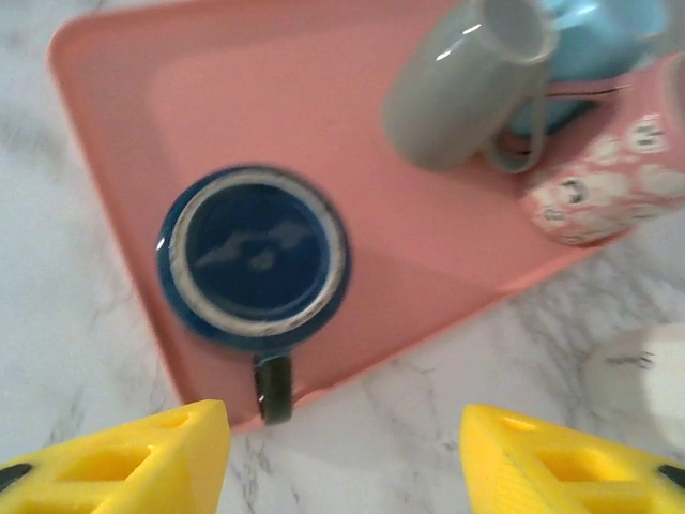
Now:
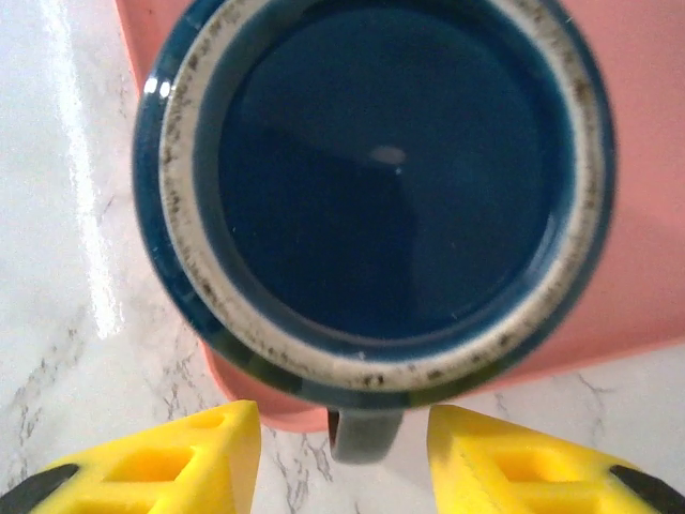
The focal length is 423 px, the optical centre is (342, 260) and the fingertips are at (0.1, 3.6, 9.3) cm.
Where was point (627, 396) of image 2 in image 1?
[443, 371]
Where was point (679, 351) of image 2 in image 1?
[460, 335]
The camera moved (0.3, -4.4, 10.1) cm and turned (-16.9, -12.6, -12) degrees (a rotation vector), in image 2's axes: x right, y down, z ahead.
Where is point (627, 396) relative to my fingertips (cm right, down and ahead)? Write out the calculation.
Same point in image 1: (443, 371)
Lens distortion: small
Corrected for the turn = (443, 371) rotated by (16.9, 12.6, 12) degrees = (528, 277)
Shift in y = 277 - 396 = -119 px
Pixels from centre = 277 - 260 = 17 px
Depth = (focal length * move down - pixels from centre * move ahead) / shift = (423 * (-4.4) - 17 * 10.1) / (-119) = (-1861.2 - 171.7) / (-119) = -2032.9 / (-119) = 17.1 cm
Right of the camera ≈ 11.7 cm
Down from the camera ≈ 5.6 cm
Offset = (right, down, depth) - fingertips = (11.7, 5.6, 17.1) - (0.1, 3.6, 9.3) = (11.6, 2.0, 7.8) cm
Between the fingers? no
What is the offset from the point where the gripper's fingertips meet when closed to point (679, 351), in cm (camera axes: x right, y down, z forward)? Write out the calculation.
Same point in image 1: (460, 335)
Lens distortion: small
Corrected for the turn = (460, 335) rotated by (16.9, 12.6, 12) degrees = (559, 246)
Shift in x = 559 - 679 = -120 px
Pixels from centre = 559 - 342 = 217 px
Depth = (focal length * move right - pixels from centre * move ahead) / shift = (423 * 0.3 - 217 * 10.1) / (-120) = (126.9 - 2191.7) / (-120) = -2064.8 / (-120) = 17.2 cm
Right of the camera ≈ 13.9 cm
Down from the camera ≈ 3.8 cm
Offset = (right, down, depth) - fingertips = (13.9, 3.8, 17.2) - (0.1, 3.6, 9.3) = (13.8, 0.2, 7.9) cm
Between the fingers? no
